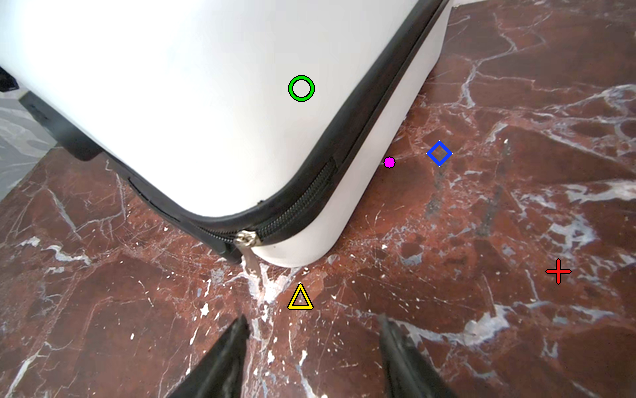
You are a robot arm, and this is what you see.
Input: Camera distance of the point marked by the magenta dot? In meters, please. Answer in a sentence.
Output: It's about 0.250 m away.
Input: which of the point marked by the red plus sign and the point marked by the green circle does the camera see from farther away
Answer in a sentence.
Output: The point marked by the red plus sign is more distant.
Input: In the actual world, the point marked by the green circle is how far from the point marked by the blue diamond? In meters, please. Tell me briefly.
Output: About 0.202 m apart.
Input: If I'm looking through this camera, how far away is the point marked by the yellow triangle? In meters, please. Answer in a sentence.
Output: That's 0.205 m.
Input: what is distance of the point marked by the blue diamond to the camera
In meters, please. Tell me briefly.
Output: Estimated at 0.239 m.
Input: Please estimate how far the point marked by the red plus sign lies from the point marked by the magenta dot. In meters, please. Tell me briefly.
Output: Roughly 0.155 m in a straight line.
